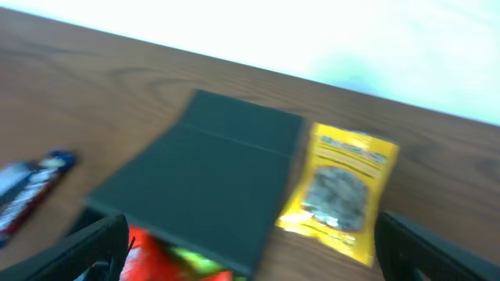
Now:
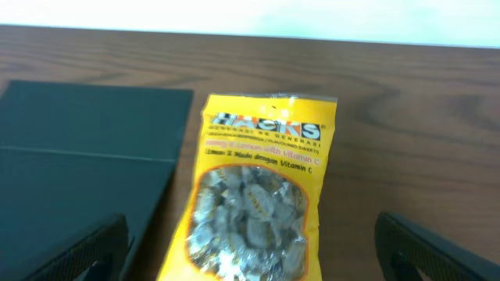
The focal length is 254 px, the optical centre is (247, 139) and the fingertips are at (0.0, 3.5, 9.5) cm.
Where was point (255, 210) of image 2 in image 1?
[341, 193]
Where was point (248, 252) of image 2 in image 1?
[334, 213]
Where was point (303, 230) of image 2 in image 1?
[366, 211]
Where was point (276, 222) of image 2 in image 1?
[353, 202]
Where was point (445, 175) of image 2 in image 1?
[461, 204]
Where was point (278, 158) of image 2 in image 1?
[358, 168]
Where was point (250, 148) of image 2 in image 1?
[343, 160]
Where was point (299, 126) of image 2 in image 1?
[372, 154]
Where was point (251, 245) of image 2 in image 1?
[336, 210]
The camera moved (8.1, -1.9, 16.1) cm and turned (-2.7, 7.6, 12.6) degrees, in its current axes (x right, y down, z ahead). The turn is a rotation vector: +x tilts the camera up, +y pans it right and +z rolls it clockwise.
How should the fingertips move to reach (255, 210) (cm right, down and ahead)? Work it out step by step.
Same point in image 1: (341, 193)
Lens distortion: small
Without the rotation = (341, 193) rotated by (2.7, -7.6, -12.6) degrees = (312, 162)
Disparity in x = 312 - 255 = 57 px
Pixels from centre = 312 - 247 = 65 px
Depth = (focal length * move right - pixels from centre * move ahead) / disparity = (254 * 8.1 - 65 * 16.1) / 57 = (2057.4 - 1046.5) / 57 = 1010.9 / 57 = 17.7 cm
Right of the camera = (x - centre x) * depth / focal length = (255 - 247) * 17.7 / 254 = 0.6 cm
Down from the camera = (y - centre y) * depth / focal length = (210 - 139) * 17.7 / 254 = 4.9 cm
From the fingertips = (right, down, depth) - fingertips = (0.6, 4.9, 17.7) - (0.0, 3.5, 9.5) = (0.6, 1.4, 8.2) cm
Would closing now pinch that exact spot? no
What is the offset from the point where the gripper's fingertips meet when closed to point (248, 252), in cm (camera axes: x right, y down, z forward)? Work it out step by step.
Same point in image 1: (334, 213)
Lens distortion: small
Without the rotation = (334, 213) rotated by (2.7, -7.6, -12.6) degrees = (309, 182)
Disparity in y = 182 - 252 = -70 px
Pixels from centre = 182 - 139 = 43 px
Depth = (focal length * move down - pixels from centre * move ahead) / disparity = (254 * (-1.9) - 43 * 16.1) / (-70) = (-482.6 - 692.3) / (-70) = -1174.9 / (-70) = 16.8 cm
Right of the camera = (x - centre x) * depth / focal length = (248 - 247) * 16.8 / 254 = 0.1 cm
Down from the camera = (y - centre y) * depth / focal length = (252 - 139) * 16.8 / 254 = 7.5 cm
From the fingertips = (right, down, depth) - fingertips = (0.1, 7.5, 16.8) - (0.0, 3.5, 9.5) = (0.1, 4.0, 7.3) cm
Would closing now pinch that exact spot? no
